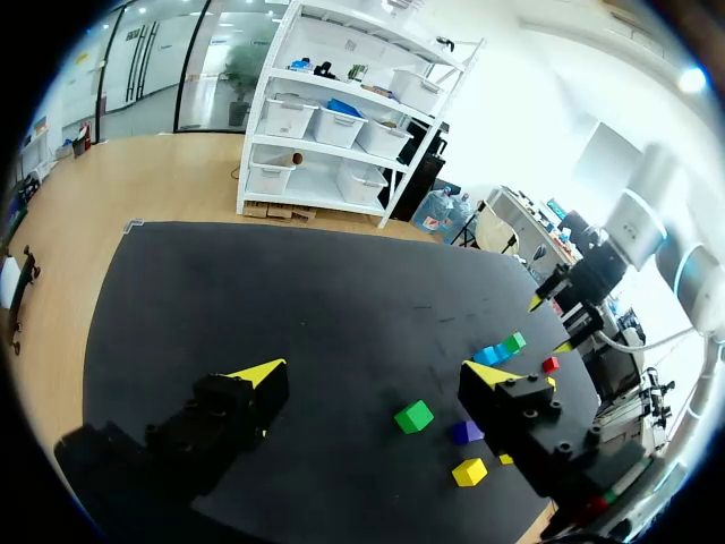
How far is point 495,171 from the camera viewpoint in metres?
2.496

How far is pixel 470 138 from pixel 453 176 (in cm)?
50.0

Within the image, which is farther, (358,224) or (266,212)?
(358,224)

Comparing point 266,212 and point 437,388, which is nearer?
point 437,388

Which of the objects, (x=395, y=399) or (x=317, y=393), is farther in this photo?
(x=395, y=399)

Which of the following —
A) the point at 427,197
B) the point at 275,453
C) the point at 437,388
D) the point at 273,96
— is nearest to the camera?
the point at 275,453

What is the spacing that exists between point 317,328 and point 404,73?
1.550 m

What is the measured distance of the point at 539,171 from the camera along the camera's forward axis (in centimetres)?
255.2

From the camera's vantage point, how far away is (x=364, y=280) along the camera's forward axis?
0.402 metres

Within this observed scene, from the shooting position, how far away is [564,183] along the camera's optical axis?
2513 mm

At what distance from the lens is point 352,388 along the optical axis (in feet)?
0.888

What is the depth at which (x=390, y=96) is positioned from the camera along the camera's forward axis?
1.156m

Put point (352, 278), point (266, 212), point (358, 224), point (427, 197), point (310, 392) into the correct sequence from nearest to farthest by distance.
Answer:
1. point (310, 392)
2. point (352, 278)
3. point (266, 212)
4. point (358, 224)
5. point (427, 197)

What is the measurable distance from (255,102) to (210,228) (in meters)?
1.069

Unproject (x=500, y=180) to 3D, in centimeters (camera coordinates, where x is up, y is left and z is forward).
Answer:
(125.0, -164.8, 260.4)

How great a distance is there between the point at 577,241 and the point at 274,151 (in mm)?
2893

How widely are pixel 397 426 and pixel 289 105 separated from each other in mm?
1395

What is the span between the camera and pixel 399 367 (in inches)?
12.47

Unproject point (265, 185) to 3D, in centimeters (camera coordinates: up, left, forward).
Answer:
(57.3, 67.1, 130.7)

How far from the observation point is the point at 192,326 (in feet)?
0.740

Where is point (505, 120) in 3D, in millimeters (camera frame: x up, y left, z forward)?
(1792, -1520, 1984)

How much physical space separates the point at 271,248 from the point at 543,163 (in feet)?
11.988

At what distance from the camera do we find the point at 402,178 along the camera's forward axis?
1.635 m
